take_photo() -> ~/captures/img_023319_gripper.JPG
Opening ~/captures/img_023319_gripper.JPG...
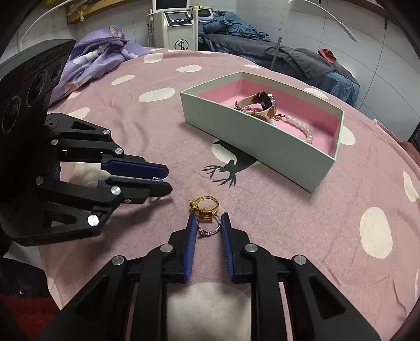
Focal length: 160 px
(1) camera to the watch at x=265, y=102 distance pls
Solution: about 220 millimetres
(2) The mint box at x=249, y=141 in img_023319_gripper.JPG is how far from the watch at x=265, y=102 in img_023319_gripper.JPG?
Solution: about 104 millimetres
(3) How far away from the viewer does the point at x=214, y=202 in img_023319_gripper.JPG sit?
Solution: about 141 millimetres
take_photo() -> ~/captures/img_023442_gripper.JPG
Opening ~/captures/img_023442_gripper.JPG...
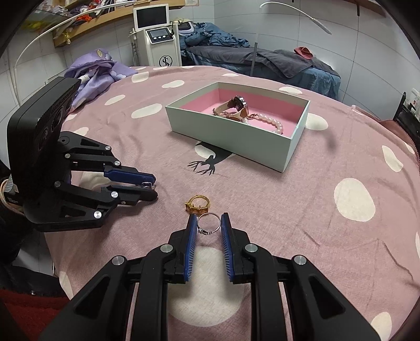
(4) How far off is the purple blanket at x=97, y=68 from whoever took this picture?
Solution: about 418 millimetres
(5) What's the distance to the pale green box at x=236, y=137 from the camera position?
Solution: about 191 millimetres
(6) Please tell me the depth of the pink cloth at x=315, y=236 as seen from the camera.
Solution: about 118 millimetres
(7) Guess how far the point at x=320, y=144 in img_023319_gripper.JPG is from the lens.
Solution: about 190 millimetres
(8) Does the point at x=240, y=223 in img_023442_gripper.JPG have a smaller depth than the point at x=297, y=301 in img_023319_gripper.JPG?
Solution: no
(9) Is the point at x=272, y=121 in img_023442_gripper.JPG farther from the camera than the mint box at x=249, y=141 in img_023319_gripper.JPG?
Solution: yes
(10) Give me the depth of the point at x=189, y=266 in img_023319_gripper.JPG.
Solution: about 77 millimetres
